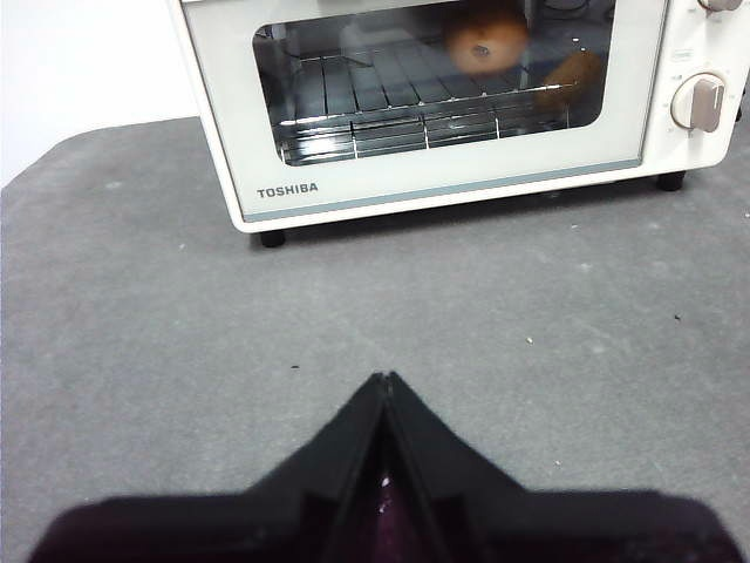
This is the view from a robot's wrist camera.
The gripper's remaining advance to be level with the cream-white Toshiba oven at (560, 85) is 0.27 meters.
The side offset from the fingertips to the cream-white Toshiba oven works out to 0.12 meters to the right.
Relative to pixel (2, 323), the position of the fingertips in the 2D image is lower.
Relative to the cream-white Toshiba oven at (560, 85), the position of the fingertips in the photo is lower.
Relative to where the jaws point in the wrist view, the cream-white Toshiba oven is 0.07 meters up.
